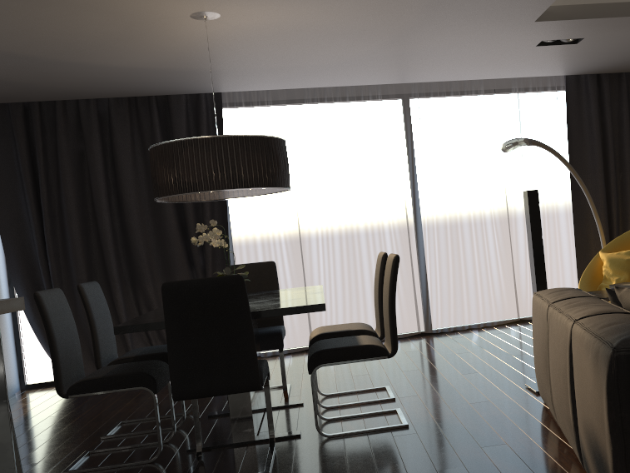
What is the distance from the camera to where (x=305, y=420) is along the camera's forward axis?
177 inches

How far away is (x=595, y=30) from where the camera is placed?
545 centimetres

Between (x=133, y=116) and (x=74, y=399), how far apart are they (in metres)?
2.56

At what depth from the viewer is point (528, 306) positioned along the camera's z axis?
7.54 meters

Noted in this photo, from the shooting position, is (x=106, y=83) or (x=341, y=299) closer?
(x=106, y=83)

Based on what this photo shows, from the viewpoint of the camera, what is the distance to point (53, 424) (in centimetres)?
541

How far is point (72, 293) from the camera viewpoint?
690 centimetres

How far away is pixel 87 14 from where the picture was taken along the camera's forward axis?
4.48 m

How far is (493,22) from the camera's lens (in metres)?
5.09

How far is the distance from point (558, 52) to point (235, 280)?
4.03 m

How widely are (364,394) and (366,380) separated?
459 millimetres

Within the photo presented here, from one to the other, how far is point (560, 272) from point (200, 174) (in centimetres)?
476

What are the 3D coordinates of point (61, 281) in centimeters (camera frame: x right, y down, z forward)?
(-221, 40, 691)

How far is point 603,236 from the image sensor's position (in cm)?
659

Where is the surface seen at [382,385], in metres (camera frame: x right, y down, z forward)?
(0.48, 1.07, 5.27)

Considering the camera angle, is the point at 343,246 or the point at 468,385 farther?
the point at 343,246

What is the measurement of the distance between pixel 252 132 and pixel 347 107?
0.97 m

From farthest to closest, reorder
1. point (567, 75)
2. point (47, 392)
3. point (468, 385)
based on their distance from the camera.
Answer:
point (567, 75) → point (47, 392) → point (468, 385)

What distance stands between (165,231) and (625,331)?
17.4 feet

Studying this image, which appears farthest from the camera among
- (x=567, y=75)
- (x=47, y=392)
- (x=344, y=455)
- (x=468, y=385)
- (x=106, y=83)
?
(x=567, y=75)

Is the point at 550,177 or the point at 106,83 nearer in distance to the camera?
the point at 106,83

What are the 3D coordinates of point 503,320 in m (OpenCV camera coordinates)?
(1.98, 0.88, 7.52)

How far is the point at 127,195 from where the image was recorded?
6.98 metres
